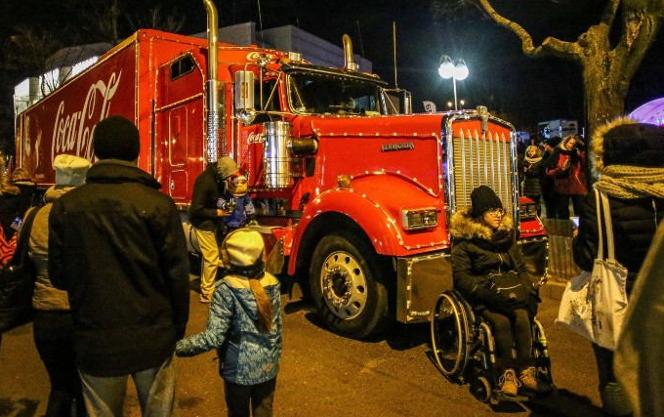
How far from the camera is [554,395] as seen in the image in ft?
13.0

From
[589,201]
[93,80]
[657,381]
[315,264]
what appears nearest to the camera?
[657,381]

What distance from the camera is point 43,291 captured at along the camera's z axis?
2548 mm

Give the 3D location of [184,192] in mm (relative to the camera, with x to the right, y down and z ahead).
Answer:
(-2131, -226, 7122)

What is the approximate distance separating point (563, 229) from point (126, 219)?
21.7ft

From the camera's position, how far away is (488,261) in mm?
3866

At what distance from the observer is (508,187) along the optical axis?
558 centimetres

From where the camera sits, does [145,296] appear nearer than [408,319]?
Yes

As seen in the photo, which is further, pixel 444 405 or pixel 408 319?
pixel 408 319

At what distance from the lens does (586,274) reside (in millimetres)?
2973

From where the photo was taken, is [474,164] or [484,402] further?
[474,164]

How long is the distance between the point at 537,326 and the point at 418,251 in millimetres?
1148

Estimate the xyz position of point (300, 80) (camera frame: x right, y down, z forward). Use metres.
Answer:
(-0.40, -1.61, 6.24)

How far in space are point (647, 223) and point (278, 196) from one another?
4211 millimetres

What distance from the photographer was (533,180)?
9.54 meters

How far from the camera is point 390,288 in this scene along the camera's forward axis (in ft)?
16.1

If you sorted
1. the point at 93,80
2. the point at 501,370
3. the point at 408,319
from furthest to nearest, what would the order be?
the point at 93,80, the point at 408,319, the point at 501,370

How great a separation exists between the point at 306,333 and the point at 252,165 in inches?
88.8

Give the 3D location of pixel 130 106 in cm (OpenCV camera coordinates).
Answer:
(-306, -154, 742)

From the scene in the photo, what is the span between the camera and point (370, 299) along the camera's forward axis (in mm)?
4850

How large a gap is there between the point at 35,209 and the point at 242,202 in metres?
3.49

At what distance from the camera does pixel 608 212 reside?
2.78 m

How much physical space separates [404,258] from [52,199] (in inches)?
113
